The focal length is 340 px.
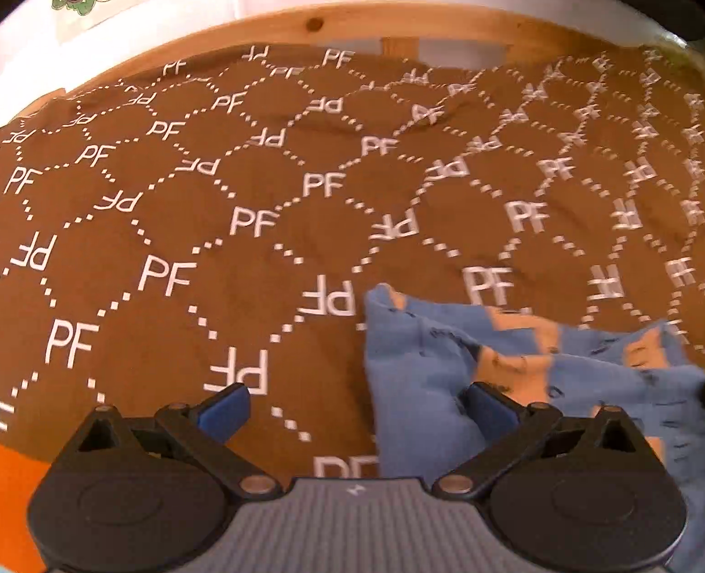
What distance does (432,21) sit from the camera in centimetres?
32.8

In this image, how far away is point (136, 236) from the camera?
18.0cm

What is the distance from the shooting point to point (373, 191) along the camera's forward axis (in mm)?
254

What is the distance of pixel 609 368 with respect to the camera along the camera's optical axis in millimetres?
142

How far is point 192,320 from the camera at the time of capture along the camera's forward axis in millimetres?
169

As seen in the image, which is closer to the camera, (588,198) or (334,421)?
(334,421)

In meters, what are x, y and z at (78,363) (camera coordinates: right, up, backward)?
(-0.144, -0.038, -0.130)

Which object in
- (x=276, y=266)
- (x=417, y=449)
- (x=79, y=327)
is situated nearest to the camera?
(x=417, y=449)

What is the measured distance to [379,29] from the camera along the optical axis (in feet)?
1.092

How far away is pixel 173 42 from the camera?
0.980ft

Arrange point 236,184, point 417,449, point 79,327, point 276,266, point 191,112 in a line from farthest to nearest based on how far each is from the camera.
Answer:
point 191,112
point 236,184
point 276,266
point 79,327
point 417,449

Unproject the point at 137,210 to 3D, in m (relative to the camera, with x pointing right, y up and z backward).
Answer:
(-0.145, 0.053, -0.191)

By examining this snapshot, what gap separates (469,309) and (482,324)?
1.1 centimetres

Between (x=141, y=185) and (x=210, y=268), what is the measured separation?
0.313 ft

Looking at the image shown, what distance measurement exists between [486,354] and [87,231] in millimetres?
243

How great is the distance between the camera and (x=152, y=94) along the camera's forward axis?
0.271 metres

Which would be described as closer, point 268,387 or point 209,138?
point 268,387

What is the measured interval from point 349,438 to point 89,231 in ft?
0.658

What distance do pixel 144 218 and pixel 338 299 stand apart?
14.0cm

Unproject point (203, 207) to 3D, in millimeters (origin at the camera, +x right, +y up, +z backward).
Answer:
(-102, 55, -212)

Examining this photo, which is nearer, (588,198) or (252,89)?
(588,198)

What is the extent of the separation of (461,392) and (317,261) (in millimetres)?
122

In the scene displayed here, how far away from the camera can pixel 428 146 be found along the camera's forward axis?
27.9 cm
